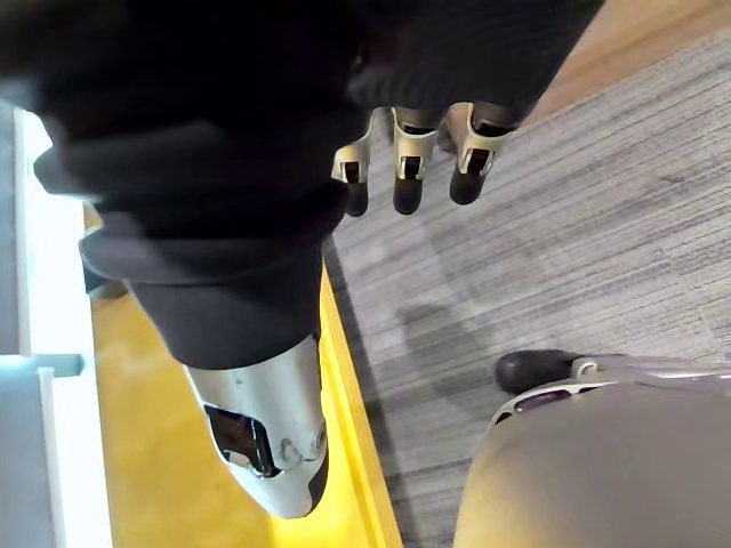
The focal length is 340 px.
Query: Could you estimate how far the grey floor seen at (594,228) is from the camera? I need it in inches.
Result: 21.1 in
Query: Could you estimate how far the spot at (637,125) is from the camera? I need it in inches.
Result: 21.1 in
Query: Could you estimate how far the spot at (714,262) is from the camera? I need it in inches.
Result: 18.7 in
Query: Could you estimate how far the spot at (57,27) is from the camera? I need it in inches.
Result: 1.4 in
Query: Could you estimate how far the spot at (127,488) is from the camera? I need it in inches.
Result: 21.1 in
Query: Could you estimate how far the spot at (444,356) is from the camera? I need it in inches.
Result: 23.4 in
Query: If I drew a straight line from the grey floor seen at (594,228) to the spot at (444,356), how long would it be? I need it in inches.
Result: 12.0 in
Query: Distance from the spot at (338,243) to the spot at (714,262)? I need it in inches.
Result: 22.8 in
